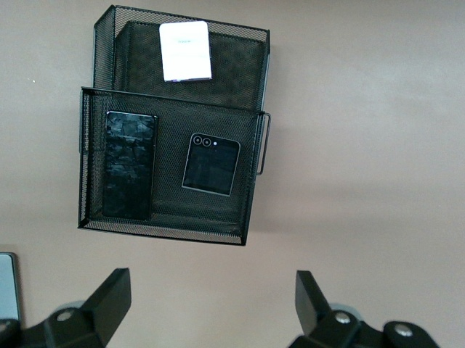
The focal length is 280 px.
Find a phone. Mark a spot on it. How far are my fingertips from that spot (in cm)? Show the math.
Where the fingertips would meet: pixel (215, 277), depth ≈ 16.4 cm
Phone: pixel (131, 132), depth ≈ 40.1 cm
Ahead = object depth − fingertip depth = 40.1 − 16.4 = 23.7 cm
Right of the fingertips ≈ -13.6 cm
Down from the fingertips ≈ -12.1 cm
Total distance = √(ahead² + right² + down²) = √(23.7² + (-13.6)² + (-12.1)²) = 29.9 cm
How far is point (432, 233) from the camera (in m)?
0.59
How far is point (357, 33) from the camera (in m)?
0.52
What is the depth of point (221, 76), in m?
0.52
